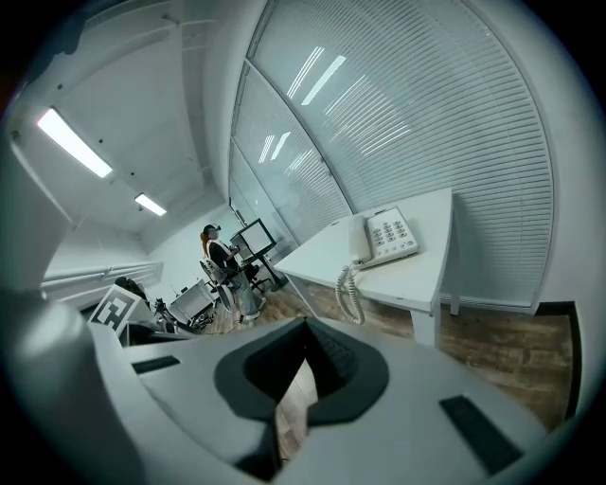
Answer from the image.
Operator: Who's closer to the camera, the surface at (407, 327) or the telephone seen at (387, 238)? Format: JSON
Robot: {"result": "telephone seen at (387, 238)"}
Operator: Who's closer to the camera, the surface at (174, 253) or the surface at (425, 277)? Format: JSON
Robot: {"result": "surface at (425, 277)"}
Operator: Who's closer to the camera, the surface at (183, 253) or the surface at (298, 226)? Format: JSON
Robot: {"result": "surface at (298, 226)"}
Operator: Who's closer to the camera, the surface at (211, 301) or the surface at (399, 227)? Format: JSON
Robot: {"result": "surface at (399, 227)"}
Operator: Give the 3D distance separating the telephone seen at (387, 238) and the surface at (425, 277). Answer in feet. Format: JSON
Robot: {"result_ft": 0.5}
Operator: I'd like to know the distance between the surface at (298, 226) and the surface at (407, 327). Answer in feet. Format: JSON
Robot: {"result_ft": 4.7}
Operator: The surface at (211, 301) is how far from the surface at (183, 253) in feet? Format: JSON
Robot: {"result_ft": 5.9}
